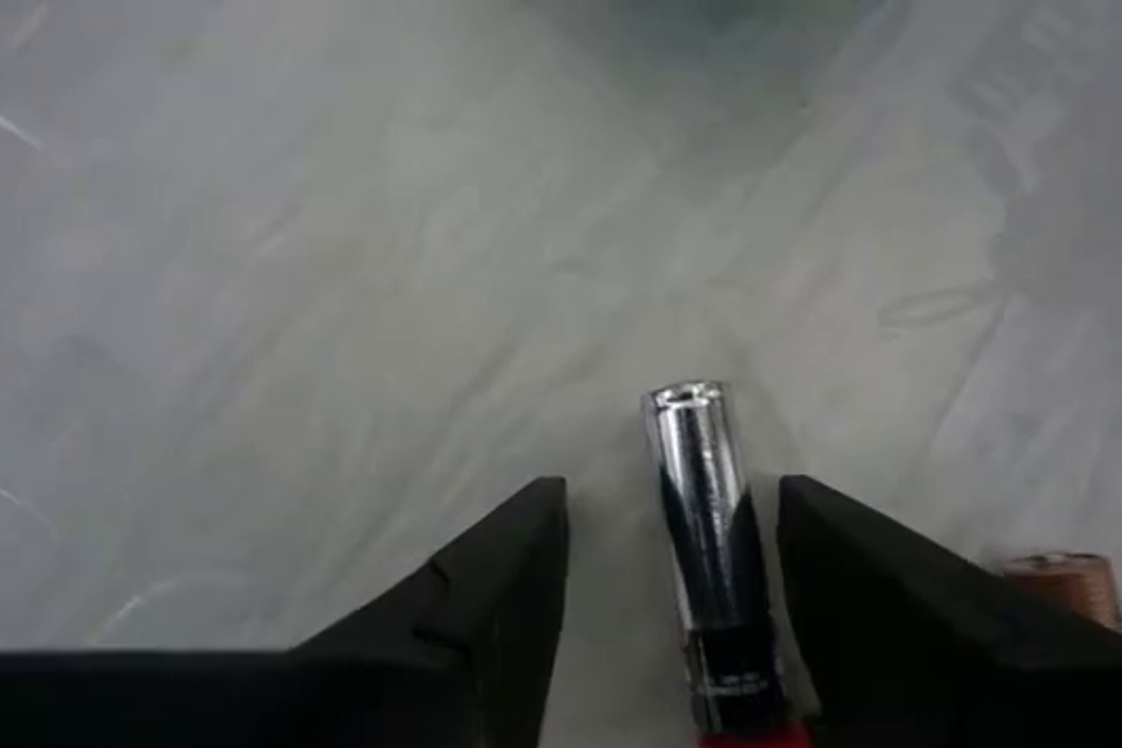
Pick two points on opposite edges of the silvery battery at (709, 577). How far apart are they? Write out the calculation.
Actual size: about 1.2 cm
Edge pixels: (675, 583), (765, 569)
Size in the image = sqrt((765 - 675)^2 + (583 - 569)^2) = 91 px
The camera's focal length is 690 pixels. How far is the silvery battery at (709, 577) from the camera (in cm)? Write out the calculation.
Depth = focal length * actual size / size in the image = 690 * 1.2 / 91 = 9.1 cm
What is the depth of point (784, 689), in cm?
9.1
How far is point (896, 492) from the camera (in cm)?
10.3
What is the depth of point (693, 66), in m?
0.112
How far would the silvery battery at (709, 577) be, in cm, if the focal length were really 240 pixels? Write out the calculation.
Depth = focal length * actual size / size in the image = 240 * 1.2 / 91 = 3.2 cm
